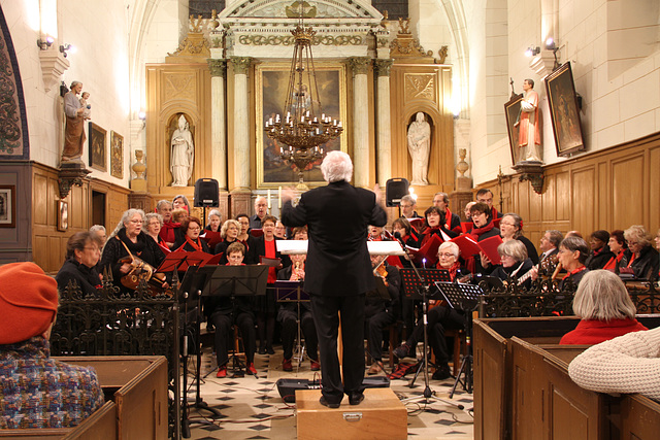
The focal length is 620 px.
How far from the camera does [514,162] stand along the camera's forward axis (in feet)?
36.8

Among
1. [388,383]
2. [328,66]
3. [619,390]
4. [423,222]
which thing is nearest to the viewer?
[619,390]

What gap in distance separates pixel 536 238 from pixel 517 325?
786cm

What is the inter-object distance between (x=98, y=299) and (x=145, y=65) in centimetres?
1229

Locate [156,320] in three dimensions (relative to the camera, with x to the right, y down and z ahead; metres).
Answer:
(-1.09, 0.64, 3.90)

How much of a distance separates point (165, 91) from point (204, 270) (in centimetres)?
1080

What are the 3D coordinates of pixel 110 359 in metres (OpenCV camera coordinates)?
(-1.03, 0.65, 2.91)

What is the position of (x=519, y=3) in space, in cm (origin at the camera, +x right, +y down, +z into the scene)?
(349, -399, 1142)

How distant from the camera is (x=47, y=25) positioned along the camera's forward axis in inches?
384

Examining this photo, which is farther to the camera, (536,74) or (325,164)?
(536,74)

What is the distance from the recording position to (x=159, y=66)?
15039mm

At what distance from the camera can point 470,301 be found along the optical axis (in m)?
4.95

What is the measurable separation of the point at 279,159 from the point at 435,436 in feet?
36.8

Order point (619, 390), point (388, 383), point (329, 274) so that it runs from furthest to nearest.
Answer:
point (388, 383) > point (329, 274) > point (619, 390)

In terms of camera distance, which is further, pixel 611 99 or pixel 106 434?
pixel 611 99

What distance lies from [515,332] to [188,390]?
9.85ft

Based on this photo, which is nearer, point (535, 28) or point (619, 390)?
point (619, 390)

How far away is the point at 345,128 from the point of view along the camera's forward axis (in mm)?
14875

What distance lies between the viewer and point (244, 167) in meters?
14.6

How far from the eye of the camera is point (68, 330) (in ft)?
12.8

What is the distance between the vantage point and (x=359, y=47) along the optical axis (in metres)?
14.7

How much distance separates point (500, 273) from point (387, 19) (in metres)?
11.1

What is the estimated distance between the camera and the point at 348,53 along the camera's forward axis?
579 inches
